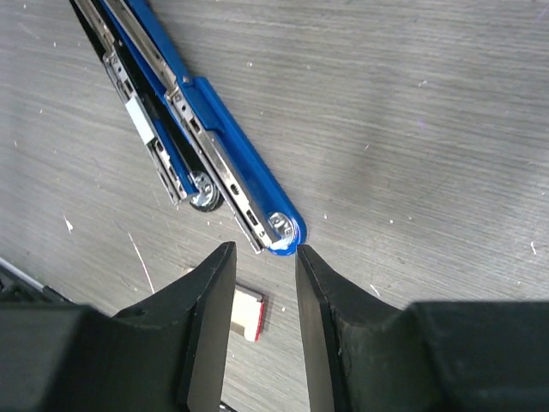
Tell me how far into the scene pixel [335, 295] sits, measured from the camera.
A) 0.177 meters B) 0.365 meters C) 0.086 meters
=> C) 0.086 meters
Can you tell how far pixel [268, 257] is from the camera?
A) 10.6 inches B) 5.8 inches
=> A) 10.6 inches
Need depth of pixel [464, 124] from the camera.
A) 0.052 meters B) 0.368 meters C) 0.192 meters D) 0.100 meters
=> C) 0.192 meters
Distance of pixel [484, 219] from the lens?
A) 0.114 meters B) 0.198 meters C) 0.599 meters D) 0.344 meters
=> B) 0.198 meters
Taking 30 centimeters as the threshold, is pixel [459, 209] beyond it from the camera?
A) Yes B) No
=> B) No
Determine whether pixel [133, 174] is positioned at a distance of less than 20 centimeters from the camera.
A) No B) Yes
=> A) No
